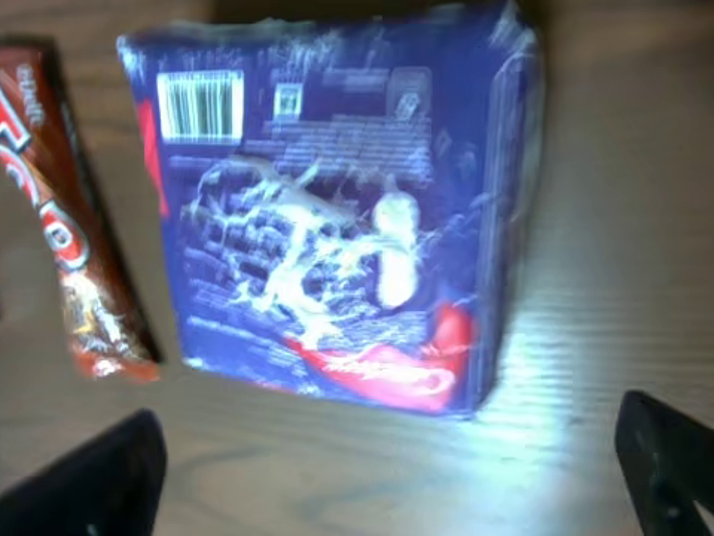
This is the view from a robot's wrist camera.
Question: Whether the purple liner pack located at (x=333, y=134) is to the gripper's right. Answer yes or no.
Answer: no

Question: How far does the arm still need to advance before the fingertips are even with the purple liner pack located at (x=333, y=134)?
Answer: about 70 mm

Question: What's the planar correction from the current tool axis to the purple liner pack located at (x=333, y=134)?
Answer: left by 13 mm and up by 48 mm

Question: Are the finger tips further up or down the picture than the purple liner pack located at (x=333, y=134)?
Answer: down

